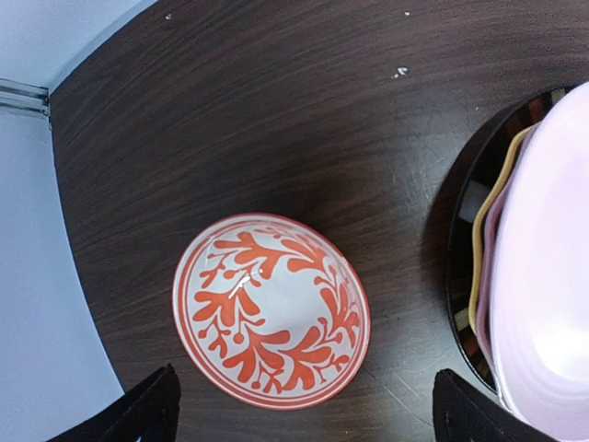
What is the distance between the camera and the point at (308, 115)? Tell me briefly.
The depth is 0.199 m.
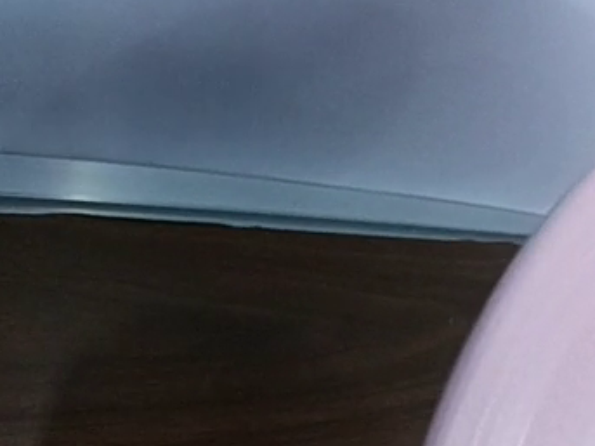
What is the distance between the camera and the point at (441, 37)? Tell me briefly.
The depth is 0.234 m.
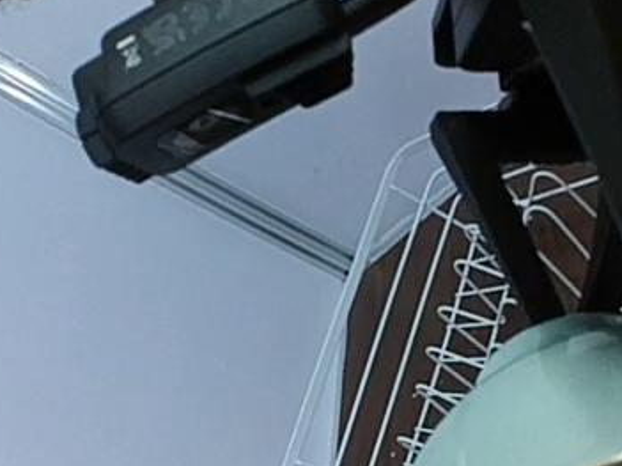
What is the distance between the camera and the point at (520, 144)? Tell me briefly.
The depth is 0.151 m.
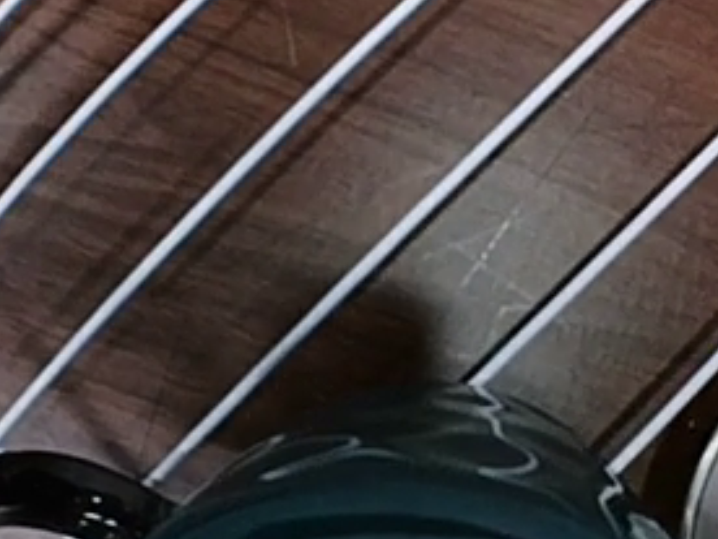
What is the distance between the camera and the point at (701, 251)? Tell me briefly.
The depth is 0.180 m.
